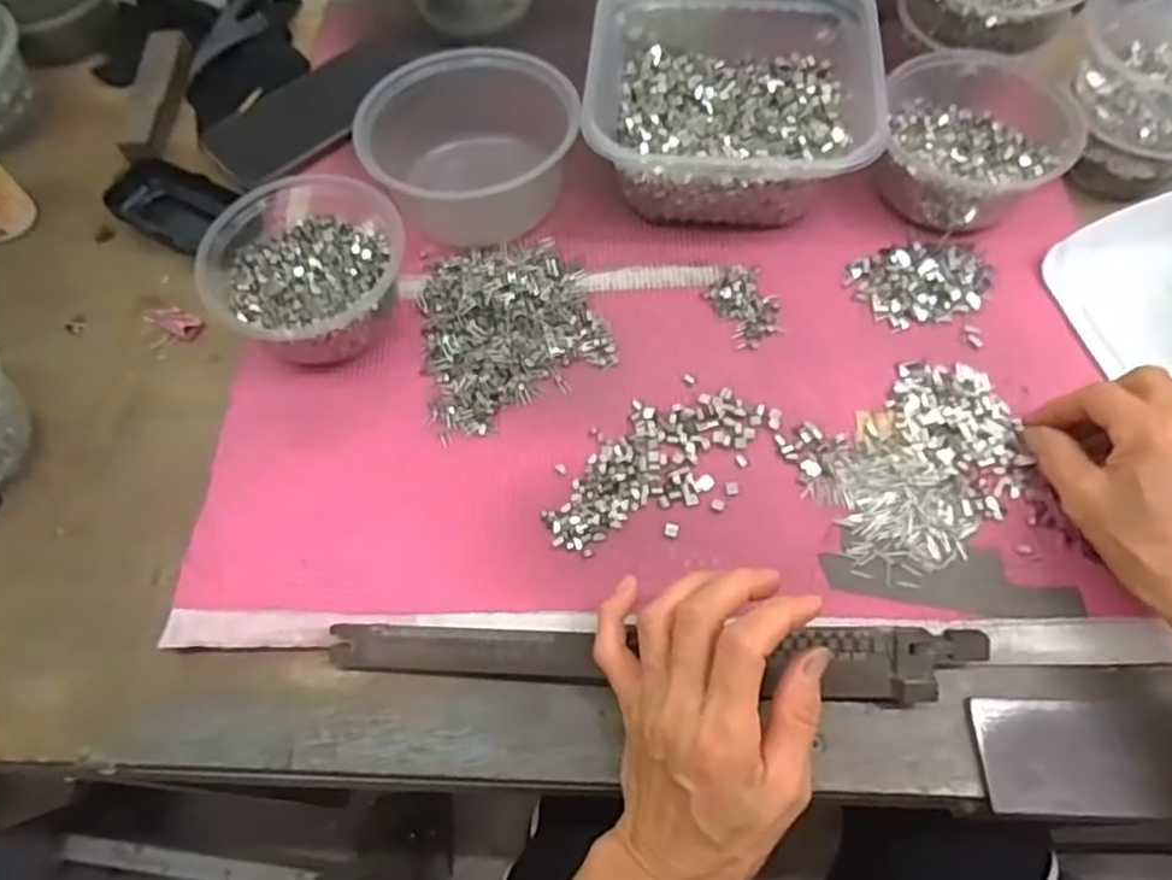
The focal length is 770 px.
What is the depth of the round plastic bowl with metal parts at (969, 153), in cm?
48.6
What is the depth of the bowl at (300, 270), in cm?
46.4
